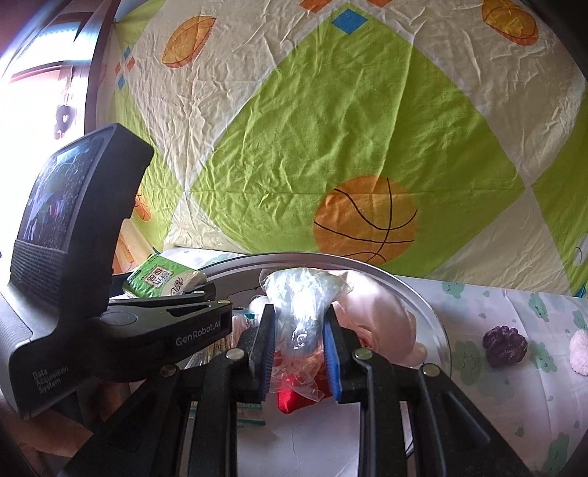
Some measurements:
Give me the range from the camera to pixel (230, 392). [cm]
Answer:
6.0
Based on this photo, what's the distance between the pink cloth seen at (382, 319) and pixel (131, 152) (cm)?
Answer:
15.1
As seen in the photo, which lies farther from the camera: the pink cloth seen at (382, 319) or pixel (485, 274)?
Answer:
pixel (485, 274)
